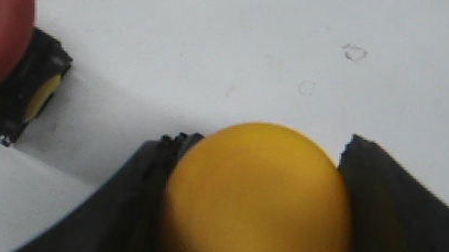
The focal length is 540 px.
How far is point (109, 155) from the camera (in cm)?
17.0
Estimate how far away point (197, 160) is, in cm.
10.3
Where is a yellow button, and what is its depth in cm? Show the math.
Pixel: (256, 222)
Endpoints: (161, 228), (350, 228)
Size in pixels = 350 - 161 = 189 px
Real size: about 3.7 cm
Distance from the camera = focal length * real size / size in pixels = 540 * 3.7 / 189 = 10.6 cm
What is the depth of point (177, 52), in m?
0.183
